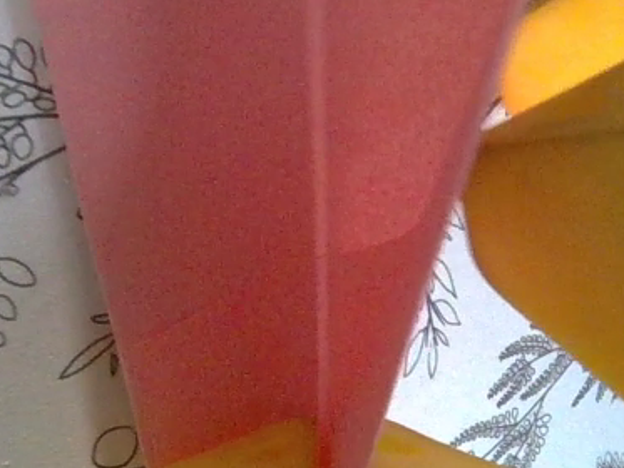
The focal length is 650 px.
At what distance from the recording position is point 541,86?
0.105 meters

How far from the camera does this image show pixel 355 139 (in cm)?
9.2

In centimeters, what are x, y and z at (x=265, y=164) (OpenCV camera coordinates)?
(-0.6, -0.9, 8.6)

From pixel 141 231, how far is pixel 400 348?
0.045 meters

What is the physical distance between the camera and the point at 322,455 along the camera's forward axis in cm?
8.1

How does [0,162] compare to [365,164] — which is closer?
[0,162]

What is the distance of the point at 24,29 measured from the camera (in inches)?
2.82

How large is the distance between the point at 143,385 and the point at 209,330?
0.011m

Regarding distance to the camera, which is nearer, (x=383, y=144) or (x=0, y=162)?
(x=0, y=162)

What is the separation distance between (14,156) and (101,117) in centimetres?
1.1

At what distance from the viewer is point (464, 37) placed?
101mm

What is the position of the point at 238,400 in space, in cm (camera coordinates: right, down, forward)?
(-1.0, 2.2, 8.9)

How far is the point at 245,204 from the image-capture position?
85 millimetres

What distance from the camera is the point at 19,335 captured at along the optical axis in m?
0.075

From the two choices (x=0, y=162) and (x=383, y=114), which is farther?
(x=383, y=114)

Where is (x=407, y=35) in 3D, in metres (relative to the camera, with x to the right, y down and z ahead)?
(0.014, -0.029, 0.095)

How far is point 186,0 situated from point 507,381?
8.8cm

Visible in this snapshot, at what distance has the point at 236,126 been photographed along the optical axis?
3.27 inches

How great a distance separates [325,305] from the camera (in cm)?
9.3
